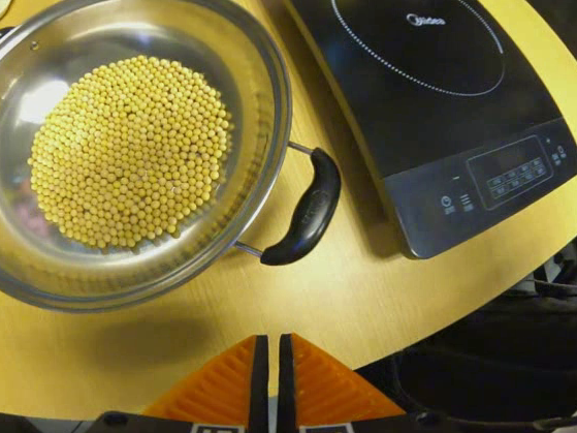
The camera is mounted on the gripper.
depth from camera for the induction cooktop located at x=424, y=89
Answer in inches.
about 9.6 inches
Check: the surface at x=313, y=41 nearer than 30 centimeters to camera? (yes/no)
yes
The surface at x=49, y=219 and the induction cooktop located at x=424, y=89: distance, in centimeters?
about 33.2 centimeters
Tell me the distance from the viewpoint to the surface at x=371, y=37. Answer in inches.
about 9.7 inches
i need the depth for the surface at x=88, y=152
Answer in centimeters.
about 22.9 centimeters
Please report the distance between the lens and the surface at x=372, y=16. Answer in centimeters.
about 25.2 centimeters
